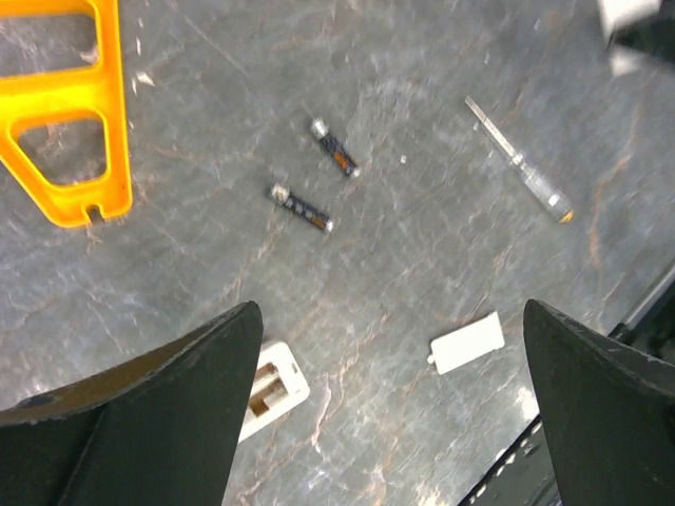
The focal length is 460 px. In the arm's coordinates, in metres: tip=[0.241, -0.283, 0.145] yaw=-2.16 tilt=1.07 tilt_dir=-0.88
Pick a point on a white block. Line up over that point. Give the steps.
White block: at (474, 339)
Spot straight below the gripper: (287, 310)
Offset right in the image ~ 0.135 m
Offset up in the image ~ -0.023 m
Image right, in the arm's axes = (cos(yaw), sin(yaw)) = (cos(-2.16), sin(-2.16)) = (-0.556, -0.831)
Image up, in the arm's axes = (-sin(yaw), cos(yaw)) = (0.831, -0.556)
Move = offset right * image right + offset up * image up = 0.135 * (-0.556, -0.831) + (-0.023) * (0.831, -0.556) = (-0.094, -0.099) m
New position = tip + move = (0.241, -0.283) + (-0.094, -0.099) = (0.147, -0.382) m
Distance to move = sqrt((-0.094)**2 + (-0.099)**2) = 0.137 m
Lined up already (within 0.02 m)? 0.137 >= 0.02, so no
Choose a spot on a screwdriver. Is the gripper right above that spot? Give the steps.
Screwdriver: at (552, 197)
Spot straight below the gripper: (287, 310)
Offset right in the image ~ 0.221 m
Offset up in the image ~ 0.091 m
Image right, in the arm's axes = (cos(yaw), sin(yaw)) = (cos(-2.16), sin(-2.16)) = (-0.556, -0.831)
Image up, in the arm's axes = (-sin(yaw), cos(yaw)) = (0.831, -0.556)
Move = offset right * image right + offset up * image up = 0.221 * (-0.556, -0.831) + 0.091 * (0.831, -0.556) = (-0.047, -0.234) m
New position = tip + move = (0.241, -0.283) + (-0.047, -0.234) = (0.194, -0.517) m
Distance to move = sqrt((-0.047)**2 + (-0.234)**2) = 0.239 m
Lined up (within 0.02 m)? 0.239 >= 0.02, so no
